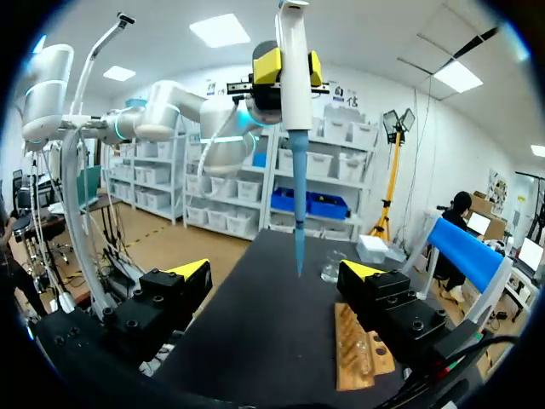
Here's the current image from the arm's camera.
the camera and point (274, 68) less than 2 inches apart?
No.
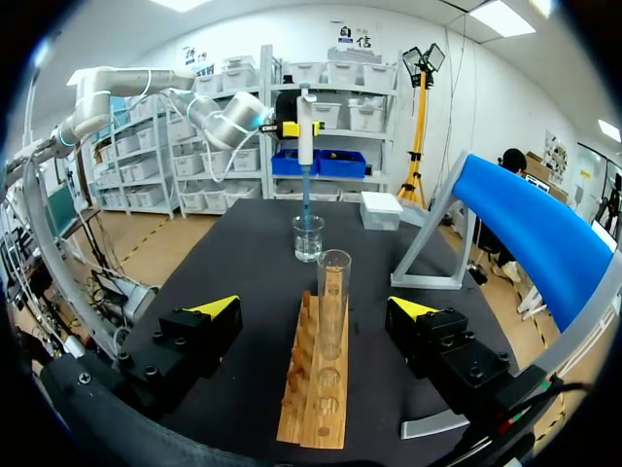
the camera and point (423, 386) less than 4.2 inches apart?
No.
